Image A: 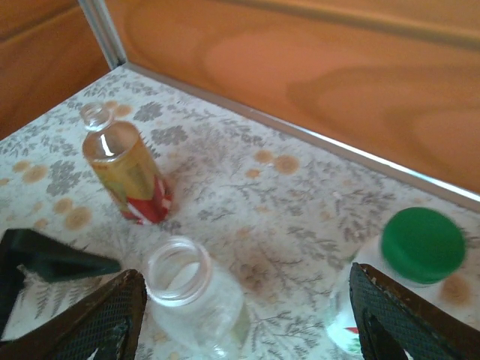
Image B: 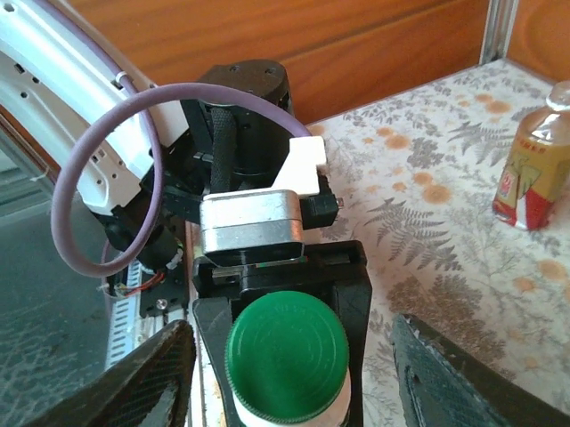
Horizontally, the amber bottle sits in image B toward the right.
